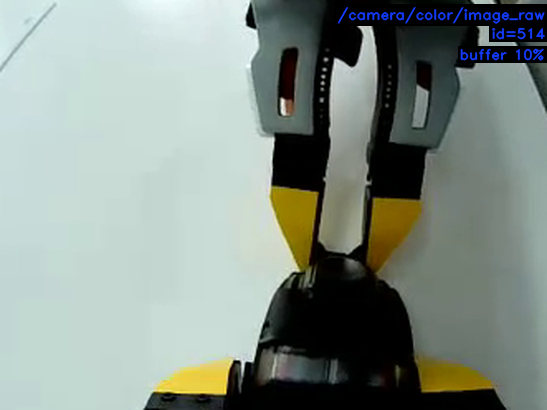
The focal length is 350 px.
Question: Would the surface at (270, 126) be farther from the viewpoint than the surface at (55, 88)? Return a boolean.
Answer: false

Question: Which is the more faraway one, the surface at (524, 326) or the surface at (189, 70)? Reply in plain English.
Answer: I think the surface at (189, 70).

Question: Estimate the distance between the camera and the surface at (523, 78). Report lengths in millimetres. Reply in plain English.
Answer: The depth is 226 mm.

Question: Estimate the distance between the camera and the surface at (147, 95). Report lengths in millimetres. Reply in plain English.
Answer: Its depth is about 244 mm.

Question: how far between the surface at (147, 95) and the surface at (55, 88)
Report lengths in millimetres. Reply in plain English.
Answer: Estimated: 116 mm.

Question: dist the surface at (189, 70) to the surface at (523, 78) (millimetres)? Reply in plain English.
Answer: About 277 mm apart.

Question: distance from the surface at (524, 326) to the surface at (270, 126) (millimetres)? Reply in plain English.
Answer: About 168 mm apart.

